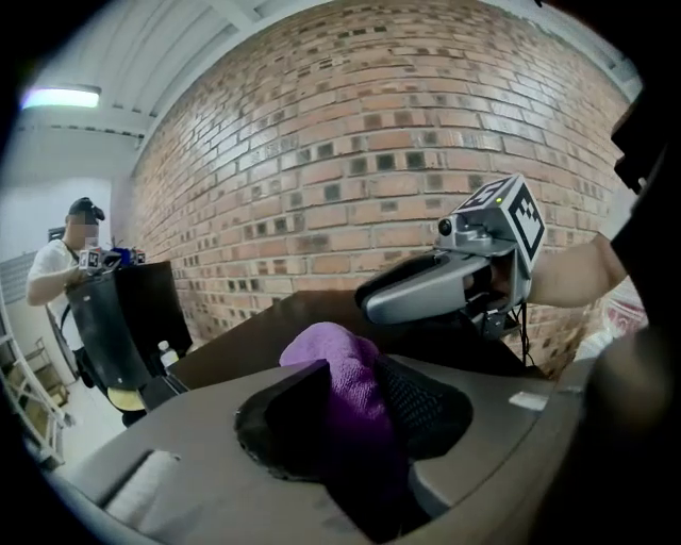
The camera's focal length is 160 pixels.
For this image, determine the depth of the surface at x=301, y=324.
255 mm

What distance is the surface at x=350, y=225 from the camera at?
396 mm

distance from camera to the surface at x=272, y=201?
434 mm

